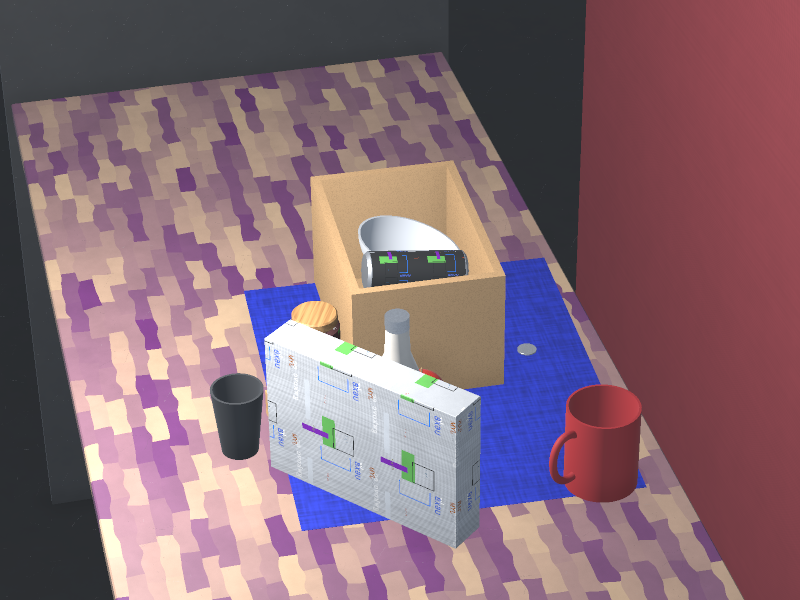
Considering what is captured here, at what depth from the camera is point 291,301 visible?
324.2 centimetres

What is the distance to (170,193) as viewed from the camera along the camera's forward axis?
3.489m

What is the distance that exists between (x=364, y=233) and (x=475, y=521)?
517 millimetres

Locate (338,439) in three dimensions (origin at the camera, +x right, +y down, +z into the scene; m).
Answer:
(-0.074, 0.169, 2.827)

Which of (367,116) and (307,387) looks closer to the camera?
(307,387)

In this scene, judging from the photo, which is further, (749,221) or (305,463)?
(749,221)

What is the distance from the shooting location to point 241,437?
9.575 feet

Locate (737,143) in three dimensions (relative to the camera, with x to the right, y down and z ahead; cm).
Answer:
(47.2, -21.9, 326.9)

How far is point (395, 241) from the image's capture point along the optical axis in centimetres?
320.0

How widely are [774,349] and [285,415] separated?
0.761 metres

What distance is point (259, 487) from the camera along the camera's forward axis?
2896 millimetres

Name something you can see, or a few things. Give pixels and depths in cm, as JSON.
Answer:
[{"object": "mug", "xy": [599, 444], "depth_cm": 281.4}, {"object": "can", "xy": [411, 266], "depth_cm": 302.5}]

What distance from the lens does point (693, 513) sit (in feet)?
9.330

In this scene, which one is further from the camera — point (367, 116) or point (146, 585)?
point (367, 116)

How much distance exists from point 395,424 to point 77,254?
782 millimetres

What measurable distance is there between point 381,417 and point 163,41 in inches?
46.06

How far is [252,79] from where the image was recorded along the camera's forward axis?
378.6 centimetres

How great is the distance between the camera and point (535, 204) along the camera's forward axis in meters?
5.015
